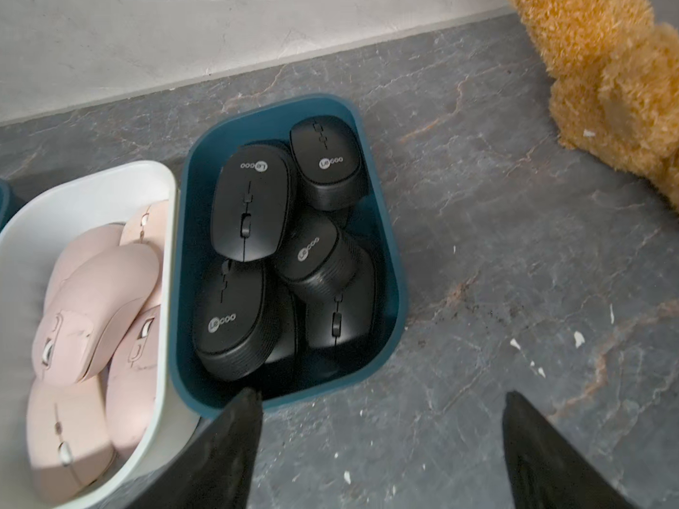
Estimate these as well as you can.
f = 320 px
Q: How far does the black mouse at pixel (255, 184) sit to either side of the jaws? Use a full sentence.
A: Centering the tool tip on the black mouse at pixel (255, 184) calls for a sideways translation of 10.2 cm left.
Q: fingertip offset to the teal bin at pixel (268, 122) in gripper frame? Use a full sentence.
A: In the tool frame, the teal bin at pixel (268, 122) is offset from the fingertips by 11.6 cm left, 2.8 cm up and 26.1 cm forward.
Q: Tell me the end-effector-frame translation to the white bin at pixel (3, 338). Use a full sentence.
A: Measured from the fingertips in the end effector's frame, the white bin at pixel (3, 338) lies 31.0 cm left, 10.7 cm down and 12.9 cm forward.
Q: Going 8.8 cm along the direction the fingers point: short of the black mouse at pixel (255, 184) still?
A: Yes.
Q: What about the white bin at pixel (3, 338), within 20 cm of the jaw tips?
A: No.
